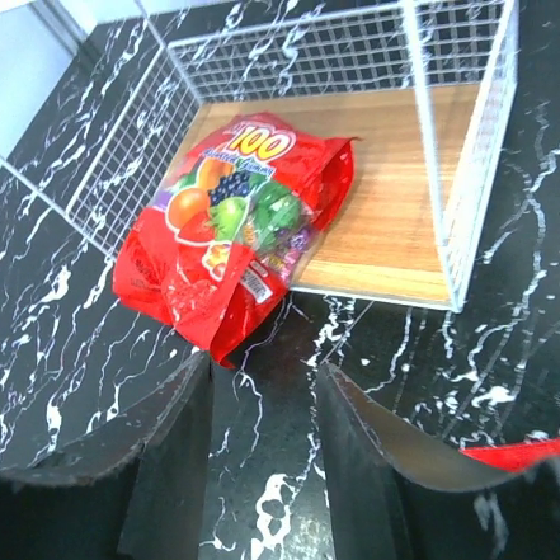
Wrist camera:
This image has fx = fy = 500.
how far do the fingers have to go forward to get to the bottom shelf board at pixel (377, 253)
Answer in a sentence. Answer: The approach depth from the fingertips to the bottom shelf board is about 17.3 cm.
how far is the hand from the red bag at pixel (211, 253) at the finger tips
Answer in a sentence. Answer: The separation between the fingertips and the red bag at pixel (211, 253) measures 20.8 cm.
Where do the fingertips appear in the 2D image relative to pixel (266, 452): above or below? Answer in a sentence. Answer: The fingertips appear above pixel (266, 452) in the 2D image.
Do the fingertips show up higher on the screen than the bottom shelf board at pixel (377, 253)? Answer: No.
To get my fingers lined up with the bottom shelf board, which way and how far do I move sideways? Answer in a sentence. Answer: The lateral offset of the bottom shelf board from the gripper fingertips is 8.1 cm to the right.
